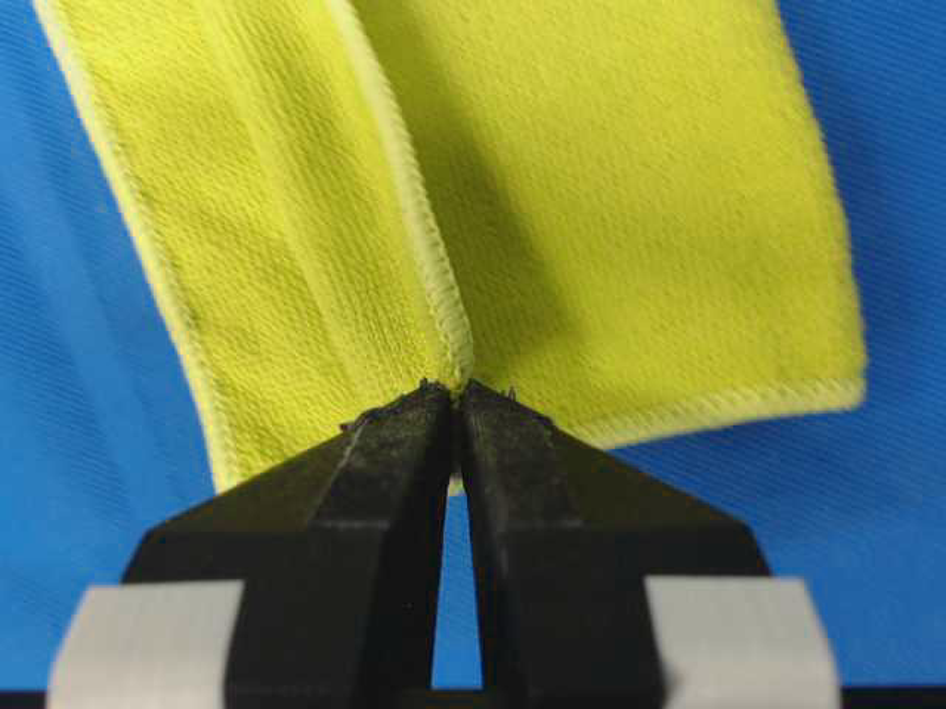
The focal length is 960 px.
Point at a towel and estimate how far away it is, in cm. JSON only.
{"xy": [569, 203], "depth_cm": 18.7}
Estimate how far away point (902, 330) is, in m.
0.188
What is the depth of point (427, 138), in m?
0.189
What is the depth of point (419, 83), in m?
0.188
